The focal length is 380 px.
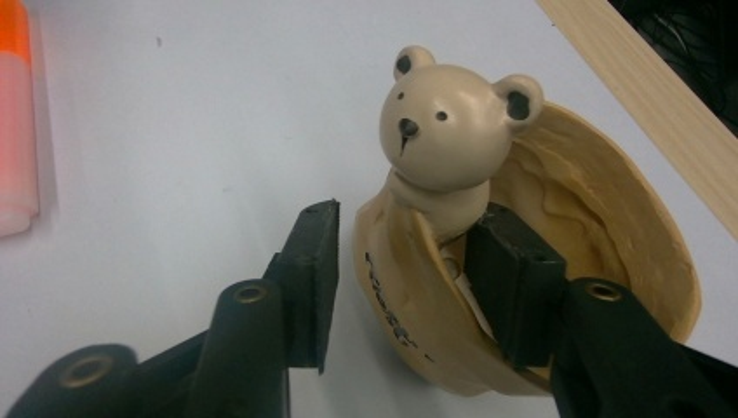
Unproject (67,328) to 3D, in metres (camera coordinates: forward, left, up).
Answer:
(0.133, 0.107, -0.043)

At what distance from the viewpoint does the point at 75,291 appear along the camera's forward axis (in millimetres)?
139

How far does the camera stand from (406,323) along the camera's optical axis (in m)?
0.091

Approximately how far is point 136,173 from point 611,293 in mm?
173

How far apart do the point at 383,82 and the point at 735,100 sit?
60.62 inches

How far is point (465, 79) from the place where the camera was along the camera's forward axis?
0.066 meters

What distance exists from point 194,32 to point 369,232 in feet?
0.544

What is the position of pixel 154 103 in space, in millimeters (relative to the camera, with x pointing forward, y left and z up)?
(176, 100, 49)

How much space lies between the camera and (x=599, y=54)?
268 mm

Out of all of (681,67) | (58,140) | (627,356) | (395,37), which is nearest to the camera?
(627,356)

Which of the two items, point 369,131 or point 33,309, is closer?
point 33,309

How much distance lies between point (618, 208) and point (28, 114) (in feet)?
0.713

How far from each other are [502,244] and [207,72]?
17.2cm

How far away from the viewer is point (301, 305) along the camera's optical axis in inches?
2.86

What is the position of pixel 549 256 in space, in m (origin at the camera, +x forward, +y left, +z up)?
(0.072, -0.034, -0.009)

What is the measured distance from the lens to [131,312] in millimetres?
139

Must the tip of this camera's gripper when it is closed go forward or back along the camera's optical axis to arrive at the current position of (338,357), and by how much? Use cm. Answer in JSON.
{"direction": "forward", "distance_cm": 3.1}

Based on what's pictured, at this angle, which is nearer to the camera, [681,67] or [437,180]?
[437,180]

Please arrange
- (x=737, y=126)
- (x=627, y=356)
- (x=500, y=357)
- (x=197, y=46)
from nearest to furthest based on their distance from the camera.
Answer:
(x=627, y=356), (x=500, y=357), (x=197, y=46), (x=737, y=126)

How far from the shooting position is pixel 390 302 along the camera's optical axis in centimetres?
9.5

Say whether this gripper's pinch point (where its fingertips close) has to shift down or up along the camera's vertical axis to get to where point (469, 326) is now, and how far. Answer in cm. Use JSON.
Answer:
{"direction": "down", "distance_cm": 1.8}

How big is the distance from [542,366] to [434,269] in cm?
2.8

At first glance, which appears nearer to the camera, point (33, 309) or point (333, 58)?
point (33, 309)

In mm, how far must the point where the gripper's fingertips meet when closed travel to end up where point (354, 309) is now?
54

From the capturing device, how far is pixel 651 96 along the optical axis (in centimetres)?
25.9

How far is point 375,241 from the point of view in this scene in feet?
0.316

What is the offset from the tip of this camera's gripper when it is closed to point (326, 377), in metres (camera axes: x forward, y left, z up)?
(0.028, 0.024, -0.056)
